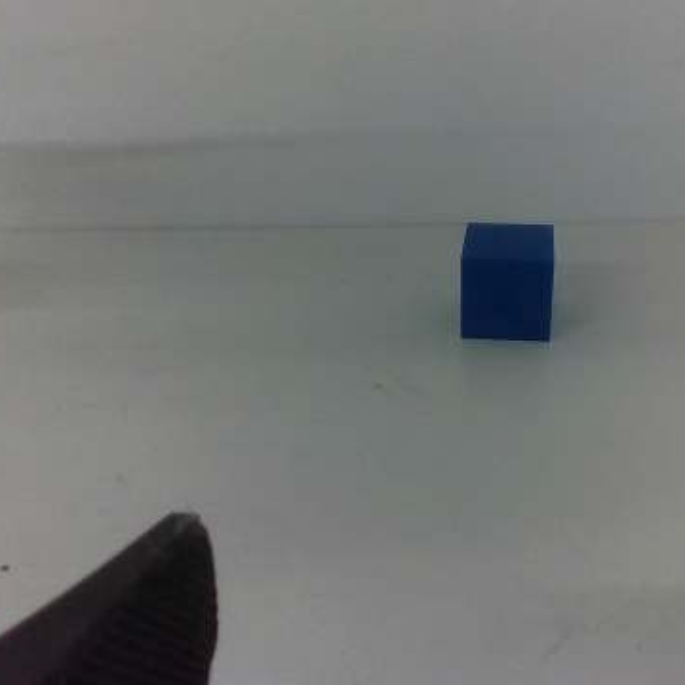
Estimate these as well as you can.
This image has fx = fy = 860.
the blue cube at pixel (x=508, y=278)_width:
4.9 centimetres
